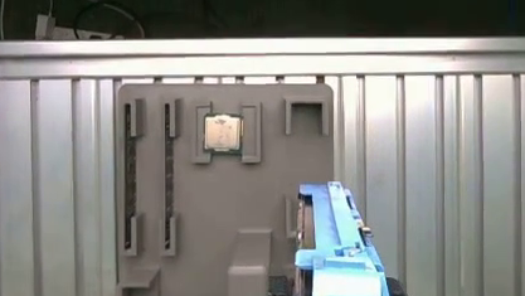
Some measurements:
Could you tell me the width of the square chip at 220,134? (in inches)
About 1.3 inches.
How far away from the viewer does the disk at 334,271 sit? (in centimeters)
About 13.3 centimeters.
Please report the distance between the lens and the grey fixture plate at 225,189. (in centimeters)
About 47.9 centimeters.
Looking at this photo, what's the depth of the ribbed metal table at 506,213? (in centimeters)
About 50.2 centimeters.
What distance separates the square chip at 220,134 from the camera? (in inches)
About 18.4 inches.
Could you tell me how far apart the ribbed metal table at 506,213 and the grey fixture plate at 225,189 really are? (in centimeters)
About 28.3 centimeters.
